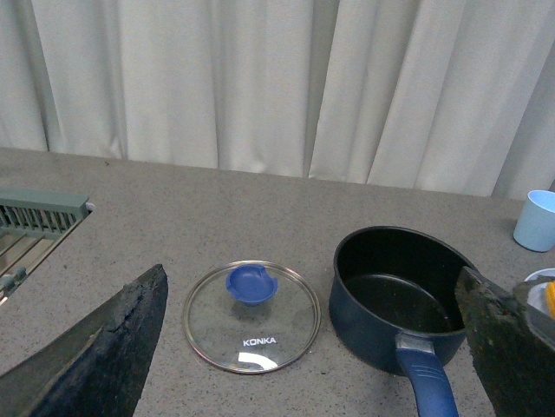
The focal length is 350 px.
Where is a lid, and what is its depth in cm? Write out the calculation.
Location: (252, 317)
Endpoints: (182, 317), (320, 317)
Size in the image = 320 - 182 = 138 px
Real size ~ 16.6 cm
Depth = focal length * real size / size in the image = 350 * 16.6 / 138 = 42.1 cm
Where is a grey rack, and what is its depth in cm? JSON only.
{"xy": [39, 216], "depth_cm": 62.3}
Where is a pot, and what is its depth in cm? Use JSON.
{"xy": [382, 326], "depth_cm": 32.5}
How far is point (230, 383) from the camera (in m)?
0.350
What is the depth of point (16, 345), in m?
0.372
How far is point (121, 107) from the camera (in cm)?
70.4
